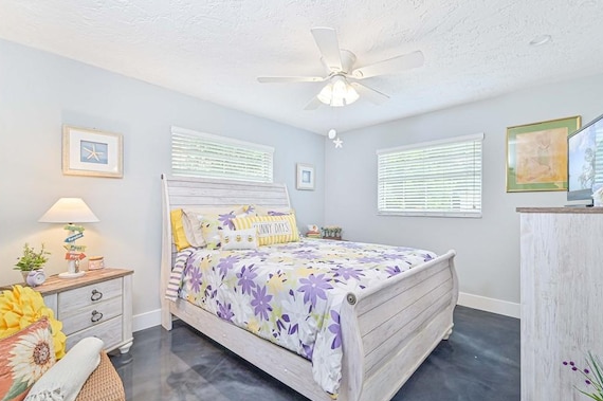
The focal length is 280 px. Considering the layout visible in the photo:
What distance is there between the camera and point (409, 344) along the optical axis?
1952 millimetres

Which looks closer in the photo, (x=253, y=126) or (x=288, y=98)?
(x=288, y=98)

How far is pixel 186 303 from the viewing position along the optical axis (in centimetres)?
279

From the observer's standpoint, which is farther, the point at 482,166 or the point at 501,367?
the point at 482,166

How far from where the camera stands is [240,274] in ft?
7.14

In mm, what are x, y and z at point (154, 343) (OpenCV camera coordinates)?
(-1369, 1346, 2680)

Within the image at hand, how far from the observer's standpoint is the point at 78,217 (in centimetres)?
236

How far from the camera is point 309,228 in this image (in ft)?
15.3

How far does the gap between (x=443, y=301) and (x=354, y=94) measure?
2.05m

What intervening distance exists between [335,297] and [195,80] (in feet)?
8.86

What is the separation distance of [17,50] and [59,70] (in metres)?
0.27

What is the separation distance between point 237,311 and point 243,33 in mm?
2112

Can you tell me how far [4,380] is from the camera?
3.78ft

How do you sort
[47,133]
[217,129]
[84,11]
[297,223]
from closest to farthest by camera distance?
1. [84,11]
2. [47,133]
3. [217,129]
4. [297,223]

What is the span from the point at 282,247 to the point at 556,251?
7.59ft

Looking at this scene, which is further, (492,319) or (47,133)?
(492,319)

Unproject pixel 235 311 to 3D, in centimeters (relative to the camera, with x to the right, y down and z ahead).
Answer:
(-50, 85, 216)

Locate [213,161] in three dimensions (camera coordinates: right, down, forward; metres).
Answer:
(-1.14, -0.50, 3.74)

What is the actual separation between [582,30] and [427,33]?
1.13 meters

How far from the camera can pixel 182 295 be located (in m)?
2.82

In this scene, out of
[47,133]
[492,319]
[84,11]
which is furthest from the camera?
[492,319]

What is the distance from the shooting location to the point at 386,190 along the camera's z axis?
4389 millimetres

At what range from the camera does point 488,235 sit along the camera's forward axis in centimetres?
338
